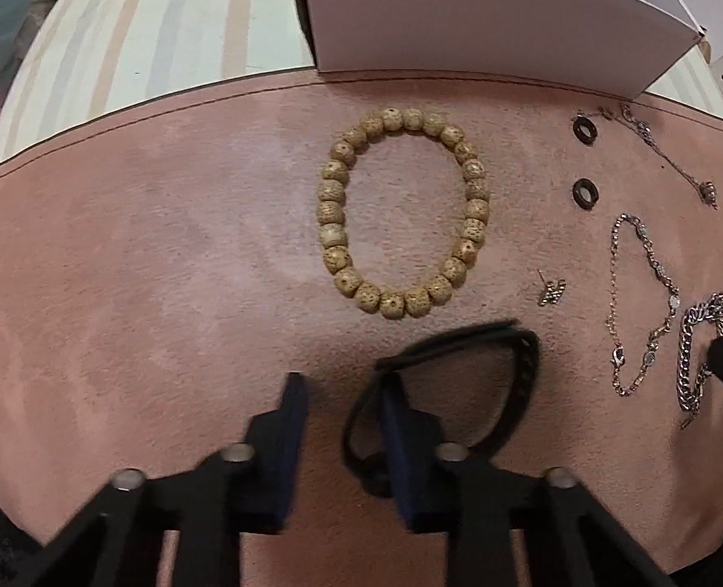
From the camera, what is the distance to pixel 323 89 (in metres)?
0.142

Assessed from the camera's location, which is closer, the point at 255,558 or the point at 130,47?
the point at 255,558

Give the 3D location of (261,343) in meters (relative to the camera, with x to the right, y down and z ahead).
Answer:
(-0.037, 0.019, 0.132)

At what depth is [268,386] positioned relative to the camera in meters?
0.131

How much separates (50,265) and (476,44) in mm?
224

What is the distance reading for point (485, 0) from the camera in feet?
0.317

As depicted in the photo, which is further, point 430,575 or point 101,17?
point 101,17

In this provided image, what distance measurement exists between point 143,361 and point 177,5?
20.5 centimetres

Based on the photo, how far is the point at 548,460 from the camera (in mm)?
129

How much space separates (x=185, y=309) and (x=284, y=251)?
0.046 meters

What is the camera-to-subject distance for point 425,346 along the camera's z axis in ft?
0.431

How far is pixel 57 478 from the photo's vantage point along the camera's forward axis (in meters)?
0.123

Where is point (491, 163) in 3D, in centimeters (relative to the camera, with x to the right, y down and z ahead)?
(5.5, -5.4, 14.0)

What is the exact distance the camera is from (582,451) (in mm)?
129

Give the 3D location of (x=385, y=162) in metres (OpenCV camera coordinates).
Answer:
(0.010, -0.052, 0.139)

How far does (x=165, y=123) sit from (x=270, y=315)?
106 millimetres

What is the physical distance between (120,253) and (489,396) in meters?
0.165

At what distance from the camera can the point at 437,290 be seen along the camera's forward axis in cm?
13.2

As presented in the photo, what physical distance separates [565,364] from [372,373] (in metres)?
0.081

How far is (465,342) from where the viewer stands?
0.130 m
